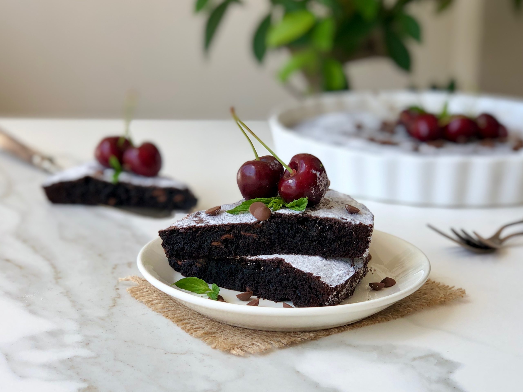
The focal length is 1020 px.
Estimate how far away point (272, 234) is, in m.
0.471
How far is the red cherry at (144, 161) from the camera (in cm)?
62.7
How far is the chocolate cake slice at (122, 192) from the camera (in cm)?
63.7
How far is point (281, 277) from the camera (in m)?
0.471
